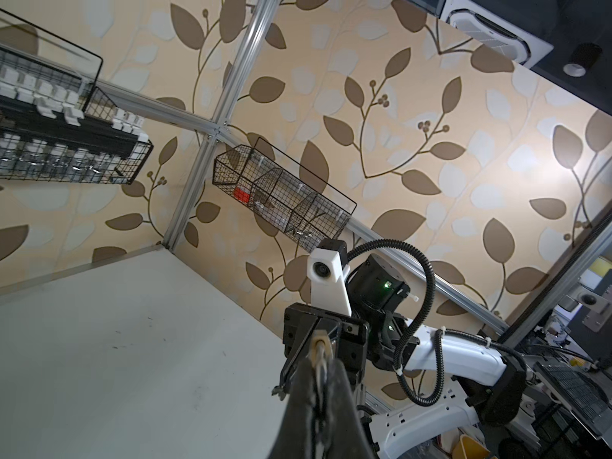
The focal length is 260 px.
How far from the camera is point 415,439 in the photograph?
464mm

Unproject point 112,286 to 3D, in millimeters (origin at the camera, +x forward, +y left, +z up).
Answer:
(669, 478, -131)

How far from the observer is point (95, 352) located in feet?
1.729

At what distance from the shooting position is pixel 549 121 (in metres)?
0.580

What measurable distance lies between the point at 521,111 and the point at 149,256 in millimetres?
1093

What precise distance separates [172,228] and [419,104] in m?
0.859

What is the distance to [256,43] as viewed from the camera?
0.758 m

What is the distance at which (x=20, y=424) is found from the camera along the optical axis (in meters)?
0.402

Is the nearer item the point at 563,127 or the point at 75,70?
the point at 75,70

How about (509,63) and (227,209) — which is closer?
(509,63)

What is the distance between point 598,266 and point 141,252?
1309 mm

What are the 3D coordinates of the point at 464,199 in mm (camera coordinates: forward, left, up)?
(659, -428, 76)

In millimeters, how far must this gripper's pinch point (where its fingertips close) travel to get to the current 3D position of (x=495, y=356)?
476

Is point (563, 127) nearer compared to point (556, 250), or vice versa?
point (563, 127)

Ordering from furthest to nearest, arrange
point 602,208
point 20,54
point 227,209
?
point 227,209
point 602,208
point 20,54

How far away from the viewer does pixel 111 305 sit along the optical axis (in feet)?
2.048

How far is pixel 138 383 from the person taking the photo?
51.7cm

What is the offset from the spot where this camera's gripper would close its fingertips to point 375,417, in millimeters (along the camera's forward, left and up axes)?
(413, -135, -303)

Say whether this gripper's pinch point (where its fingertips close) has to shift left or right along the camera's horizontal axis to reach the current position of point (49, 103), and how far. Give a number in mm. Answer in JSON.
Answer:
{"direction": "left", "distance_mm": 306}

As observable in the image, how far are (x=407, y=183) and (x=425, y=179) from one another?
0.156 feet

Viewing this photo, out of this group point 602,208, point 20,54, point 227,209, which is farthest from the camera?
point 227,209

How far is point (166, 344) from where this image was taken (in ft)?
2.005

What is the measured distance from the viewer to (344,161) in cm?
73.8

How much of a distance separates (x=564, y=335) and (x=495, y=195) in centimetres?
42.3

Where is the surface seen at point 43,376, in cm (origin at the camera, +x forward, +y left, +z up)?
(46.1, 43.9, -23.1)

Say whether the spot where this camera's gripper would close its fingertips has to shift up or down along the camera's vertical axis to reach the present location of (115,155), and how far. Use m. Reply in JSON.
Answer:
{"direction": "up", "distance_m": 0.160}

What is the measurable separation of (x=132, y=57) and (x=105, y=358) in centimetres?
55.9
